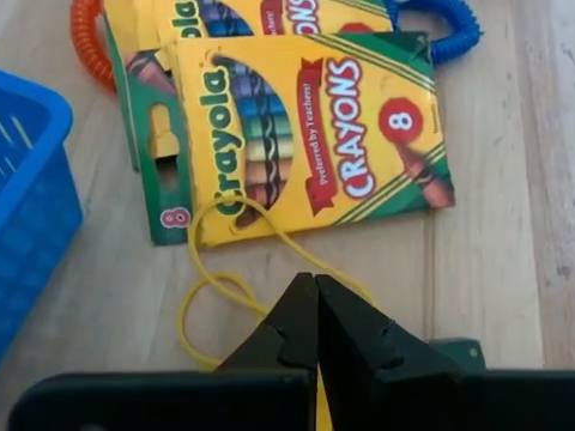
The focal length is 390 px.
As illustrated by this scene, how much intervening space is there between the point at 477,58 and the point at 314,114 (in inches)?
4.25

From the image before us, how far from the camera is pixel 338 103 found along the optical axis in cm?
14.0

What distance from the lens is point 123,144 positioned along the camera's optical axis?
0.490 feet

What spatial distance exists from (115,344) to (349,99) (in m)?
0.116

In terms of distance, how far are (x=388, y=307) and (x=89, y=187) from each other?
0.389 ft

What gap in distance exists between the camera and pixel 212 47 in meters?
0.135

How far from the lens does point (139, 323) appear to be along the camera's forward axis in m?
0.127

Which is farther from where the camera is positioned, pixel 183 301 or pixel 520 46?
pixel 520 46

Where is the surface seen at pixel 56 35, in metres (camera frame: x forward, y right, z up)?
(0.164, -0.099, 0.077)

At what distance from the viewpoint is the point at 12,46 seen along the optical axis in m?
0.159

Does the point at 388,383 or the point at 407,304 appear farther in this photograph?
the point at 407,304

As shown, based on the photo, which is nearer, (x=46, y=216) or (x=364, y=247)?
(x=46, y=216)

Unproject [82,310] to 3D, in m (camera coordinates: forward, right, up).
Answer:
(0.126, -0.068, -0.032)

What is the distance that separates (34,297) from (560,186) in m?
0.210

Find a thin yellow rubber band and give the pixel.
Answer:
(206, 301)

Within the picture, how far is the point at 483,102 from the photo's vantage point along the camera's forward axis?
0.183 meters

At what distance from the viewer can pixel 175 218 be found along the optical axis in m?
0.137

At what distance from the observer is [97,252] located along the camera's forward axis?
0.439ft
